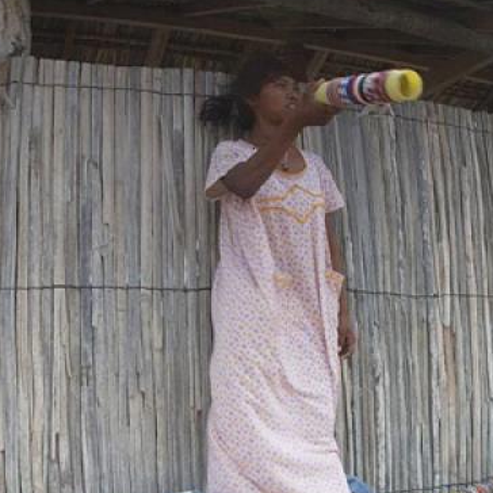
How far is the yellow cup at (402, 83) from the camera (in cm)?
229.5
